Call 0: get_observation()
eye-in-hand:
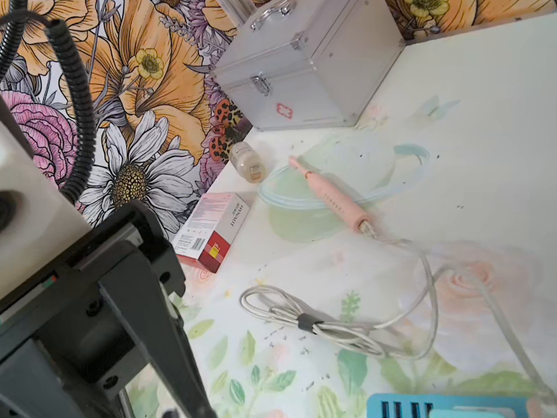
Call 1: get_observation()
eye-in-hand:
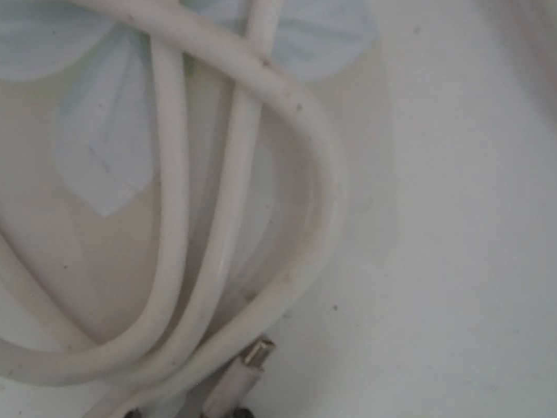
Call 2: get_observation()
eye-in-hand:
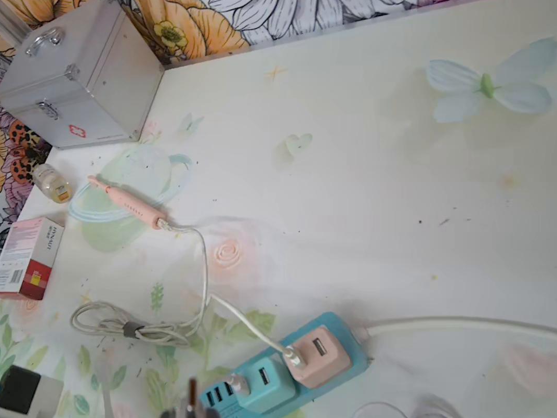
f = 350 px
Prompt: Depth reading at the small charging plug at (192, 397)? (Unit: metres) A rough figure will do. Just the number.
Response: 0.08

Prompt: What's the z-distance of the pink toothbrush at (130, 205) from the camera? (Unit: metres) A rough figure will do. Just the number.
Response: 0.50

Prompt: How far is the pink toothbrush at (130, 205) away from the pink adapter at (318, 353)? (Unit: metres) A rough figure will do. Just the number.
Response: 0.35

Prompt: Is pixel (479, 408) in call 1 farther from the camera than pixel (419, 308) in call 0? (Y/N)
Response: N

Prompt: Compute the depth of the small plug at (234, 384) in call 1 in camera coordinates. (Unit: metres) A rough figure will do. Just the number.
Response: 0.10

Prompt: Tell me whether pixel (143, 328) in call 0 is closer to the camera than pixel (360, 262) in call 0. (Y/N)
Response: Y

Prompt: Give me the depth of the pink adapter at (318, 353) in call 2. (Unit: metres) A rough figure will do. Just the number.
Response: 0.28

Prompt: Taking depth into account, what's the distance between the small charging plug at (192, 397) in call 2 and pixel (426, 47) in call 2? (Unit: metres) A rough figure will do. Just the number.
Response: 0.48

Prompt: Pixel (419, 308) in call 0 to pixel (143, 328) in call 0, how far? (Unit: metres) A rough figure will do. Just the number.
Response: 0.32

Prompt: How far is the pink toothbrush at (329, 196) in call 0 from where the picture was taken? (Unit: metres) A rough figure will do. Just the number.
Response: 0.51

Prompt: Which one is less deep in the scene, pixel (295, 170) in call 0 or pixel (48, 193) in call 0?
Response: pixel (48, 193) in call 0

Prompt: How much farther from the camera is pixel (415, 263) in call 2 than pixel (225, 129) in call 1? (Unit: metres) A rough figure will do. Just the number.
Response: 0.28

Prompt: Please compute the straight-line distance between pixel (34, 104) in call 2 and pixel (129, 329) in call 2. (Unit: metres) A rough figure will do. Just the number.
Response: 0.42

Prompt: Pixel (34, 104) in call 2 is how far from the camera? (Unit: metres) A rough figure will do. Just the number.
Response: 0.54

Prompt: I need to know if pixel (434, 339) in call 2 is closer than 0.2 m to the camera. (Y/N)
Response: N

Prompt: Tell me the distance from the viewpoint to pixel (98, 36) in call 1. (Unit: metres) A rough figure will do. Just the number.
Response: 0.08

